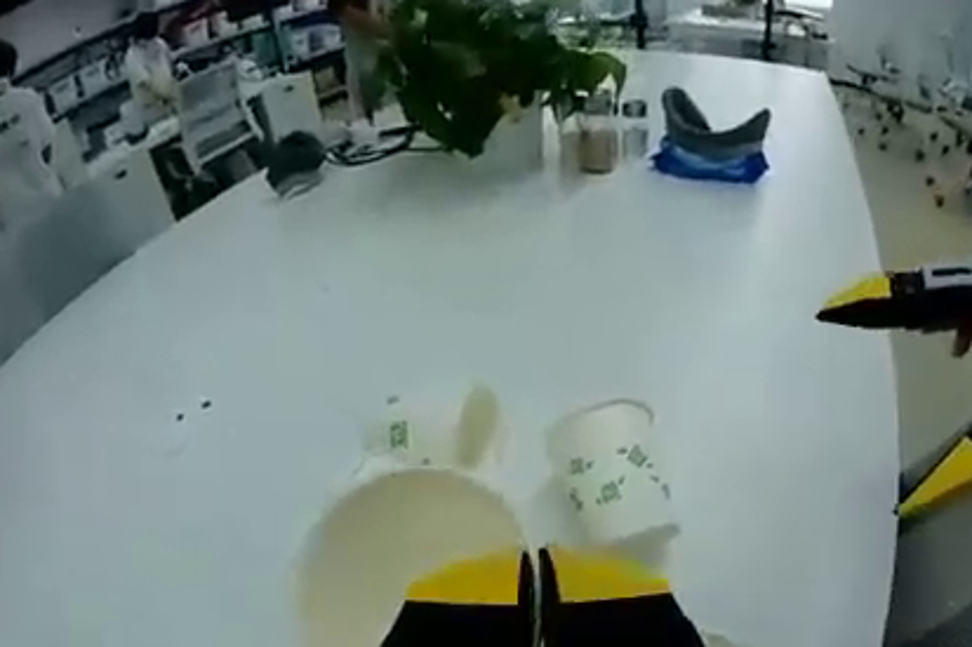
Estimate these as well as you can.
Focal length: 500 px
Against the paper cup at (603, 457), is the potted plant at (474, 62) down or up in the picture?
Up.
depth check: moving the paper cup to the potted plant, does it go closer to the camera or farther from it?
Farther.
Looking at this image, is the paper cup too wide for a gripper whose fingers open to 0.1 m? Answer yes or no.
No.
